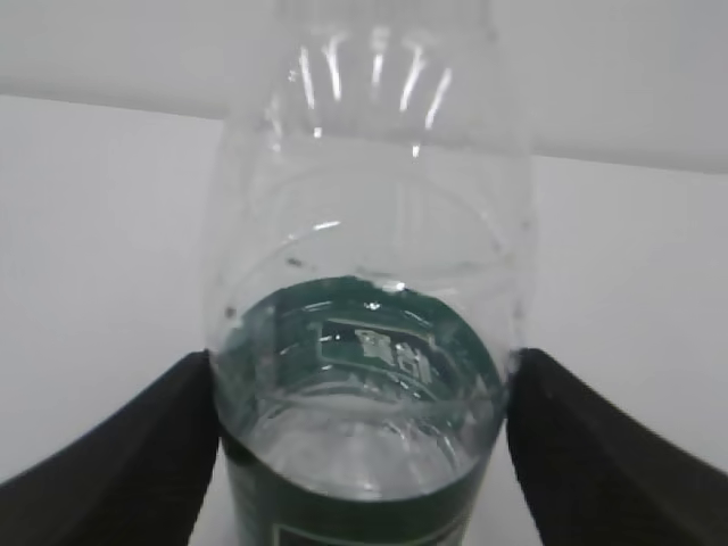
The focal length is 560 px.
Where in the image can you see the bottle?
(365,284)

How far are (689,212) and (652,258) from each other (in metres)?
0.06

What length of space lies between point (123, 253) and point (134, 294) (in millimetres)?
34

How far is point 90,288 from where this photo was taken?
0.25 metres

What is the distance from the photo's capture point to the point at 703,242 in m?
0.30

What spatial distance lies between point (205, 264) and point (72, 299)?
0.194 feet

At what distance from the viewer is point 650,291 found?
268 millimetres

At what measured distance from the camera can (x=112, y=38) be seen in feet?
1.31

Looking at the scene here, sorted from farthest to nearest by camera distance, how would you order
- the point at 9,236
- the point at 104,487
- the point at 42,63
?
the point at 42,63, the point at 9,236, the point at 104,487

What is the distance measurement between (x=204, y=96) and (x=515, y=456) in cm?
37.4

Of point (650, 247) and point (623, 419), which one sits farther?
point (650, 247)

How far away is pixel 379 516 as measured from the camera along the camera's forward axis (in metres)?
0.10

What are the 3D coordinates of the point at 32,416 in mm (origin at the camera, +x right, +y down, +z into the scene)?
(-117, 57, 196)

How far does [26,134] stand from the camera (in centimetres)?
37.4

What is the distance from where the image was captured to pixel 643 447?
0.08 metres

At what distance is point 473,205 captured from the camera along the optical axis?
33.1 cm

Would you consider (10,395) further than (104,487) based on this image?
Yes

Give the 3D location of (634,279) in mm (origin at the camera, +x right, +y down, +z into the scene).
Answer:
(131, 13, 275)
